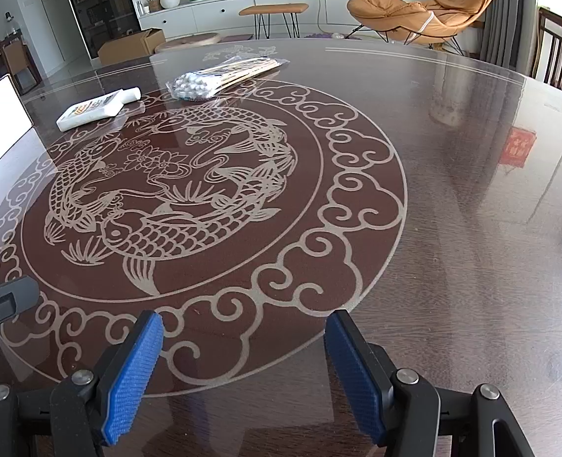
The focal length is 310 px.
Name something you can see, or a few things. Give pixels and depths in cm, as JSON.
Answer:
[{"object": "tabletop", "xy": [459, 205], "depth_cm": 17.0}]

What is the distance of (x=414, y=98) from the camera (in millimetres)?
268

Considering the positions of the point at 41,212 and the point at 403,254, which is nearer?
the point at 403,254

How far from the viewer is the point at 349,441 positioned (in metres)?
0.094

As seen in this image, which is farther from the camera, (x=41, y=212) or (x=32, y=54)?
(x=32, y=54)

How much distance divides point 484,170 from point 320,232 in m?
0.146

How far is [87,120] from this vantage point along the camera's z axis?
0.941 feet

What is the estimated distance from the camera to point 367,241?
0.516 feet

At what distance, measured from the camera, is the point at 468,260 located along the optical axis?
0.144 meters

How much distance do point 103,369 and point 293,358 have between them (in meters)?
0.076

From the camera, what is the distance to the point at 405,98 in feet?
0.879

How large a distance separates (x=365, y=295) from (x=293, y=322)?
0.118ft

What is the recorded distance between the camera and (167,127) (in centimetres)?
25.6

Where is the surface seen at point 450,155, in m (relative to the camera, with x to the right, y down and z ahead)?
(0.132, -0.056, 0.205)

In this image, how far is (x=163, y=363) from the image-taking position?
0.118 meters

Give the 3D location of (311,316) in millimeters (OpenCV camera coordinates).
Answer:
(14, 39, 132)

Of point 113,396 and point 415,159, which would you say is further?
point 415,159

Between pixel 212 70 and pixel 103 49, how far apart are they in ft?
9.798
